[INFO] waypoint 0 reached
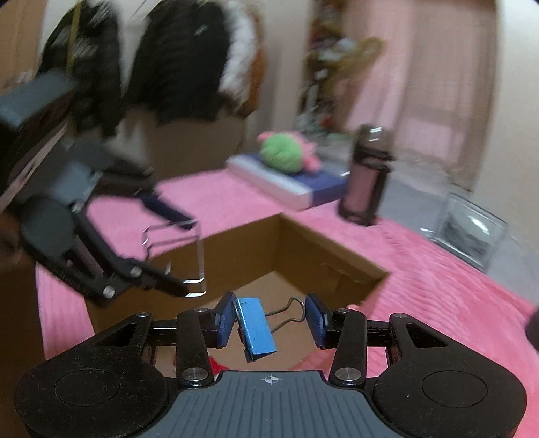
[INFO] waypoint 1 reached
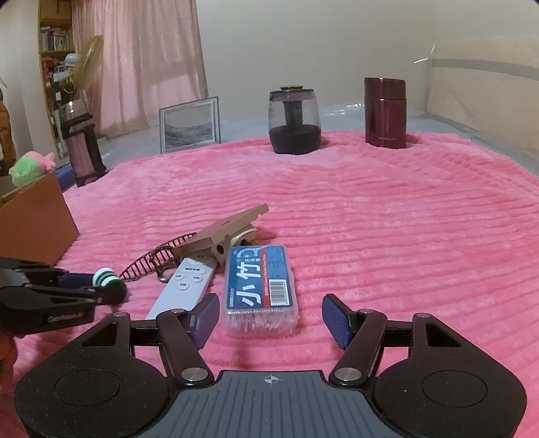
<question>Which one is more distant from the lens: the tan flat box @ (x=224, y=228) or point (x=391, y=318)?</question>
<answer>The tan flat box @ (x=224, y=228).</answer>
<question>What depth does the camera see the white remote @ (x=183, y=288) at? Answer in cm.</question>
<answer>22.2 cm.</answer>
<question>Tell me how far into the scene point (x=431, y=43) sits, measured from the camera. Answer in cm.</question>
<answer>101.9 cm.</answer>
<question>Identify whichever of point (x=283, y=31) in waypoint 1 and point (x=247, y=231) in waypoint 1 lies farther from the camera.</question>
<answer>Point (x=283, y=31) in waypoint 1.</answer>
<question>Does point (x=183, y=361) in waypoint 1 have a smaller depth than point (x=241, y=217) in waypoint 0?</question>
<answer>Yes.</answer>
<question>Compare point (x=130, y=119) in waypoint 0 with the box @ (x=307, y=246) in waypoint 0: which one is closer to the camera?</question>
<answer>The box @ (x=307, y=246) in waypoint 0.</answer>
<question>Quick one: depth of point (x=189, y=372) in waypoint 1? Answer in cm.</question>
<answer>5.5 cm.</answer>
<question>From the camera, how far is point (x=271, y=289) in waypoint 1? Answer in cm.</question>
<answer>19.4 cm.</answer>
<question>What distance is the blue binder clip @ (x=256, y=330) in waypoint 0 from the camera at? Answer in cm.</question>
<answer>12.4 cm.</answer>
